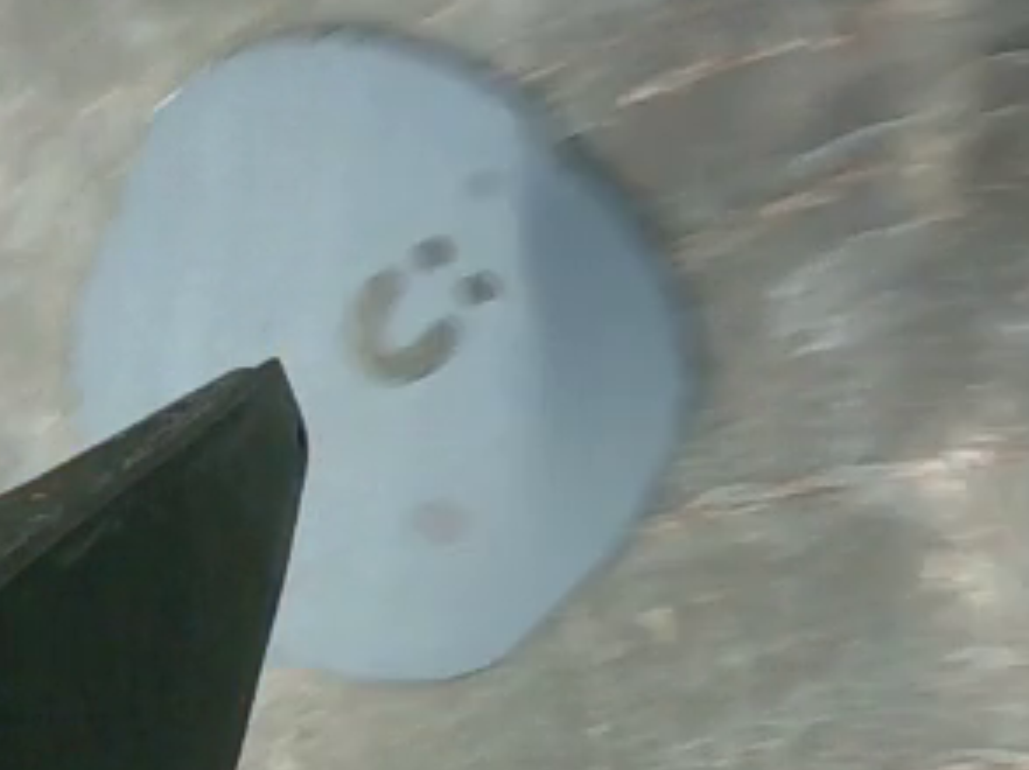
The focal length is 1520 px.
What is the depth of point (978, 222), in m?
0.202
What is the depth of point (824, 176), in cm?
20.1
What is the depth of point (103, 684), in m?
0.104
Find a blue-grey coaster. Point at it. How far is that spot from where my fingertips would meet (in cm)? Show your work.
Where the fingertips would meet: at (718, 396), depth ~ 15.0 cm
Blue-grey coaster: at (376, 229), depth ~ 20.3 cm
Forward = object depth - fingertip depth = 20.3 - 15.0 = 5.3 cm
Right of the fingertips ~ -4.6 cm
Down from the fingertips ~ -1.6 cm
Total distance = sqrt(forward**2 + right**2 + down**2) = sqrt(5.3**2 + (-4.6)**2 + (-1.6)**2) = 7.2 cm
